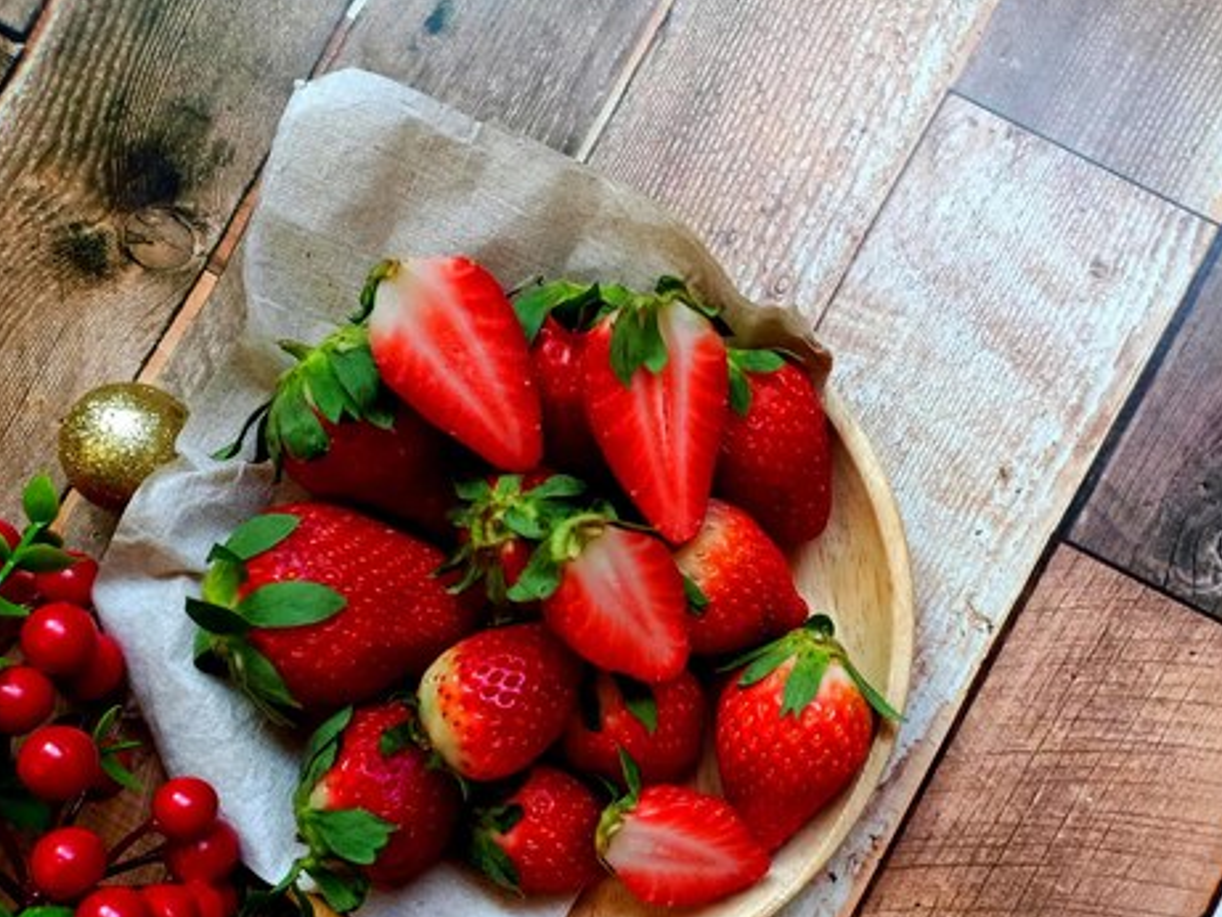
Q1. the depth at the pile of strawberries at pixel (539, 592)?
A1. about 390 millimetres

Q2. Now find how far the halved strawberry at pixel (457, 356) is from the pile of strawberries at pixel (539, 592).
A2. about 41 millimetres

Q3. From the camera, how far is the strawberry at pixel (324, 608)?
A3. about 395 millimetres

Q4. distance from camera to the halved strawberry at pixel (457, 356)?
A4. about 398 millimetres

